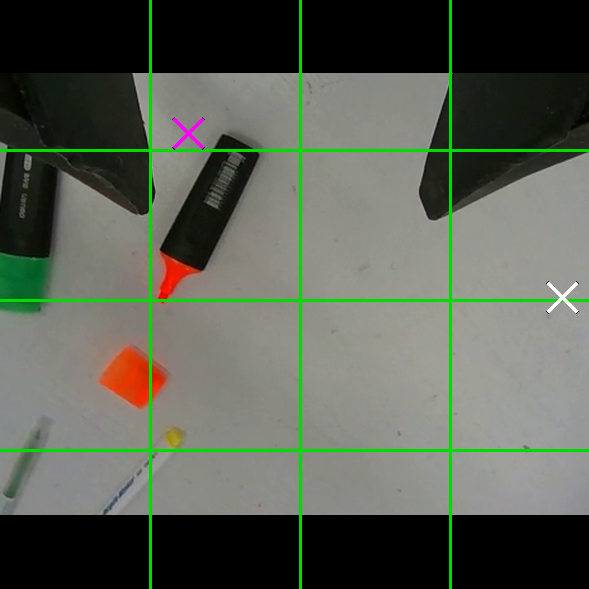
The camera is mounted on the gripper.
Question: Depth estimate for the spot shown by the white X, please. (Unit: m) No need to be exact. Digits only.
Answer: 0.35

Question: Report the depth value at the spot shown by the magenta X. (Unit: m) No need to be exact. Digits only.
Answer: 0.26

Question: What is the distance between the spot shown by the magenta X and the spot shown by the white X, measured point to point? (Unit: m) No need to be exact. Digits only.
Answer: 0.27

